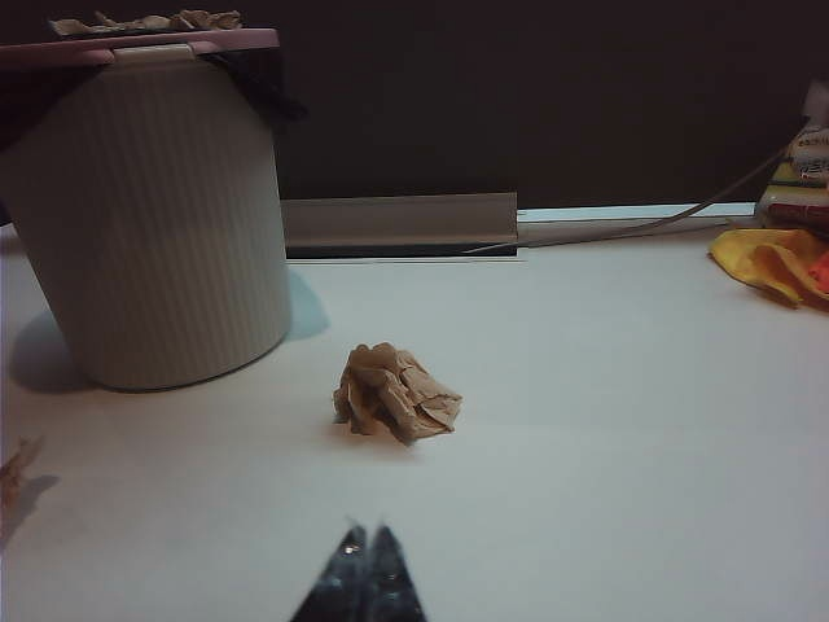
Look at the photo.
<question>From the tips of the fingers, how far is it to the trash can in mm?</question>
<answer>380</answer>
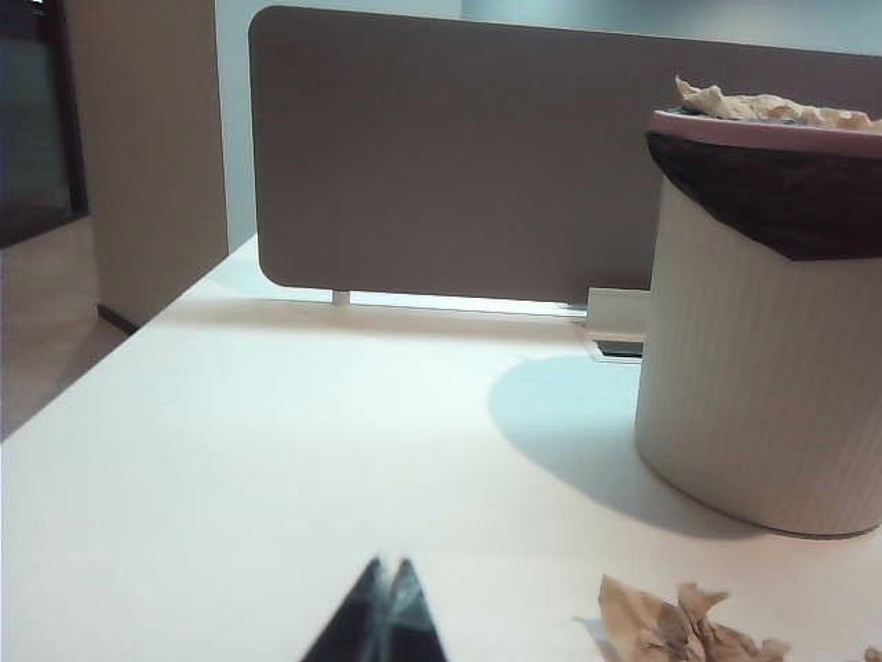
<question>From the tips of the fingers, how far is it to the trash can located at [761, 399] in mm?</question>
<answer>371</answer>
